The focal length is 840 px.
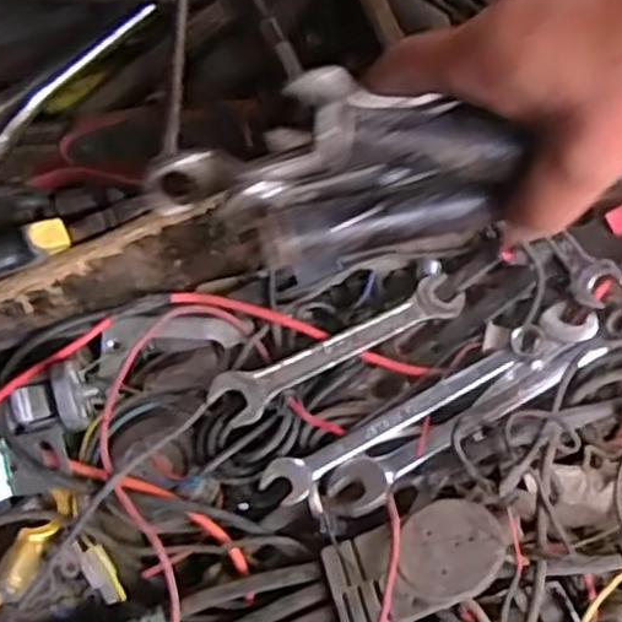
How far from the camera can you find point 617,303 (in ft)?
1.46

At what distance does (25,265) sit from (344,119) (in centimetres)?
20.0

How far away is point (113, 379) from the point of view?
1.511 ft

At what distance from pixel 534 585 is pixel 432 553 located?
52 mm

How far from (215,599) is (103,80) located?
284mm

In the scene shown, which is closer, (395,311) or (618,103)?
(618,103)

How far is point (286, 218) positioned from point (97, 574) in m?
0.21

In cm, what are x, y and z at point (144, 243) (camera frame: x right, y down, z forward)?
(-8.3, -3.3, 43.6)

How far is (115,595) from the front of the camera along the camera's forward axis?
41.8 centimetres

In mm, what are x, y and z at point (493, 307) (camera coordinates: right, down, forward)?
(100, -2, 457)

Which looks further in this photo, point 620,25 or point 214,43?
point 214,43

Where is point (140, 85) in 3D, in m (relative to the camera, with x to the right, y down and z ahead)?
(-0.093, -0.124, 0.484)

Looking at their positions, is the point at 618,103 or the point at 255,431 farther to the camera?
the point at 255,431

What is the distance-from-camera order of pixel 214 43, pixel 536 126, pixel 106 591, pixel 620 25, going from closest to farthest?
pixel 620 25 → pixel 536 126 → pixel 106 591 → pixel 214 43

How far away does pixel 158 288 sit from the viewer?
1.561 feet

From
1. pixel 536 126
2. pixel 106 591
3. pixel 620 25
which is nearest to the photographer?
pixel 620 25

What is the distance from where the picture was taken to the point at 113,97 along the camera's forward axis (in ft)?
1.58

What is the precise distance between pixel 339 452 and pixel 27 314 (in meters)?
0.18

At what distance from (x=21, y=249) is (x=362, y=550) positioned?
217 millimetres

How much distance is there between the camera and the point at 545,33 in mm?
274

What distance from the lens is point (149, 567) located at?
428 millimetres

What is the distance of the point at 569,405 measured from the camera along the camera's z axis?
0.40 metres

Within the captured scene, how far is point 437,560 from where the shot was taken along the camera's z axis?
0.38 metres
